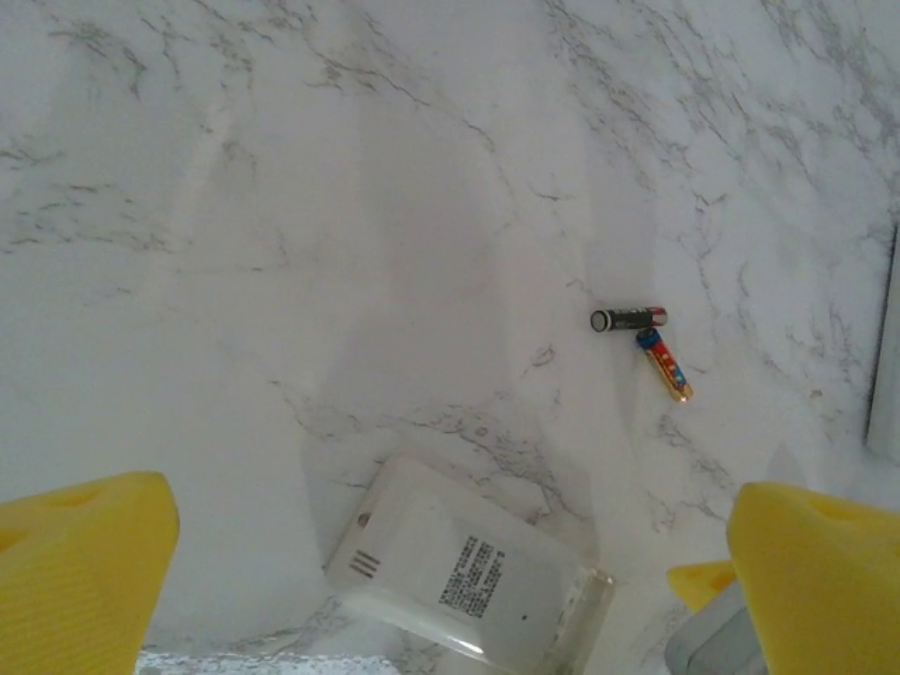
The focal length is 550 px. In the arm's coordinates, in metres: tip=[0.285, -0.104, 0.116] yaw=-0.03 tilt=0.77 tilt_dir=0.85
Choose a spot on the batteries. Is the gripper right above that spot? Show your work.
Batteries: at (629, 318)
Where the gripper would land: (289, 433)
Offset right in the picture ≈ 0.152 m
Offset up in the picture ≈ 0.047 m
Picture right, in the arm's axes = (cos(yaw), sin(yaw)) = (cos(-0.03), sin(-0.03)) = (1.000, -0.030)
Picture up, in the arm's axes = (-sin(yaw), cos(yaw)) = (0.030, 1.000)
Move = offset right * picture right + offset up * picture up = 0.152 * (1.000, -0.030) + 0.047 * (0.030, 1.000) = (0.153, 0.042) m
New position = tip + move = (0.285, -0.104) + (0.153, 0.042) = (0.438, -0.062) m
Length of the move = sqrt(0.153^2 + 0.042^2) = 0.159 m
Lined up (within 0.02 m)? 0.159 >= 0.02, so no
